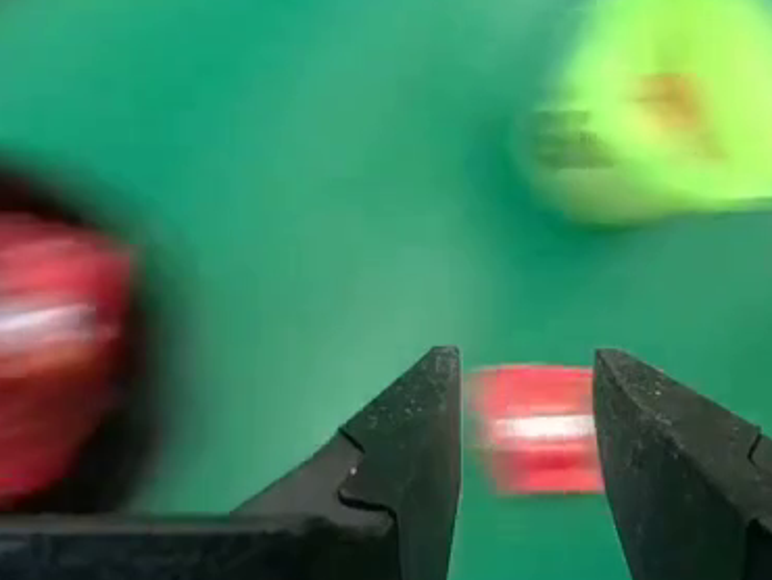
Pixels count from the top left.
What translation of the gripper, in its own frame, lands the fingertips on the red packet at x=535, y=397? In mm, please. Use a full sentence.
The fingertips will meet the red packet at x=535, y=397 after a gripper-frame move of 28 mm right, 158 mm down and 252 mm forward.
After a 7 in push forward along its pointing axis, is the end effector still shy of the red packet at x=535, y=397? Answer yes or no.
Yes.
